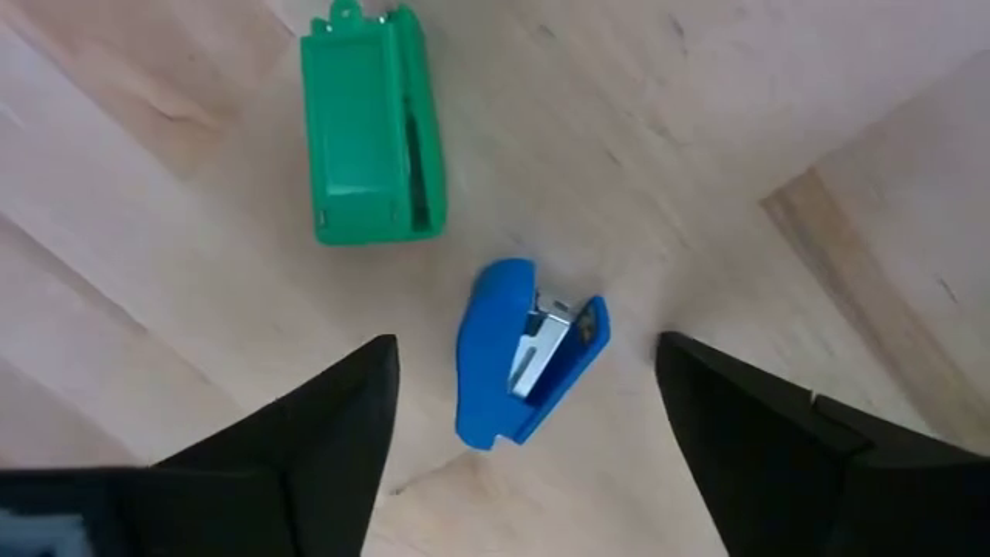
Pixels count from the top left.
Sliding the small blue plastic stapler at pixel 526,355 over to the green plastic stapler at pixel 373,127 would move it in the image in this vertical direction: up.
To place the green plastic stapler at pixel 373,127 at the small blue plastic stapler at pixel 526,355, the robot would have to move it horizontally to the right in the image.
